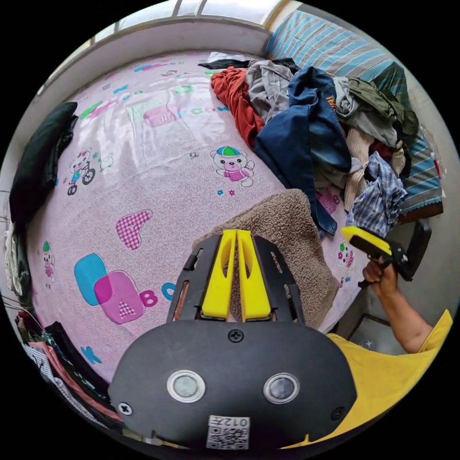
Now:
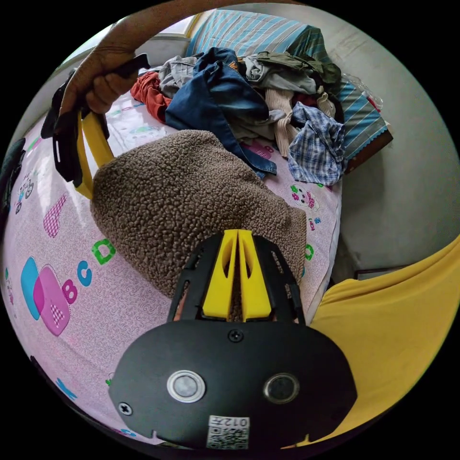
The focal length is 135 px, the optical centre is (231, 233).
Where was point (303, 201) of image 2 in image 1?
[344, 260]
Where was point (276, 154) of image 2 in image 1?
[340, 206]
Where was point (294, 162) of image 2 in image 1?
[352, 218]
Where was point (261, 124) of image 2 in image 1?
[338, 174]
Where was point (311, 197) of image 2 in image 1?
[352, 256]
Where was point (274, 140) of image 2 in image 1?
[343, 190]
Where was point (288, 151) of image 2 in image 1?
[351, 205]
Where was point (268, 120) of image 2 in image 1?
[346, 172]
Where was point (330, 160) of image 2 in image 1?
[382, 221]
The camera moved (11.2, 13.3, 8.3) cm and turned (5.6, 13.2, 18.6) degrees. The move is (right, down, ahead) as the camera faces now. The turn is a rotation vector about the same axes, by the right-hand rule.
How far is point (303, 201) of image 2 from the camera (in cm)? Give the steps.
Same point in image 1: (344, 260)
Lens distortion: too large to triangulate
Depth by eye ≈ 42.8 cm
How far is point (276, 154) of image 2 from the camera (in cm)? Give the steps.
Same point in image 1: (340, 206)
Lens distortion: too large to triangulate
Depth by eye ≈ 47.7 cm
